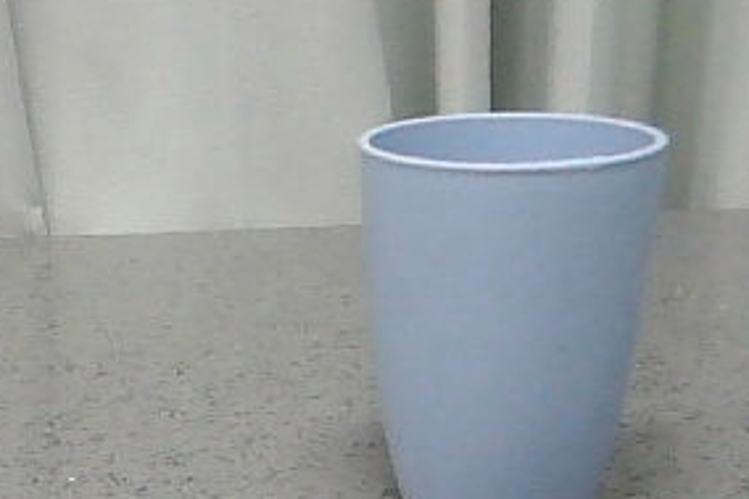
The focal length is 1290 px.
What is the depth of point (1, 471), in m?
0.405
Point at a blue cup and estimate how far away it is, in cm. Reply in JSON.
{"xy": [507, 220], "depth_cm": 30.5}
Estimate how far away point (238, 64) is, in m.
0.668
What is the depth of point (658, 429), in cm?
42.2
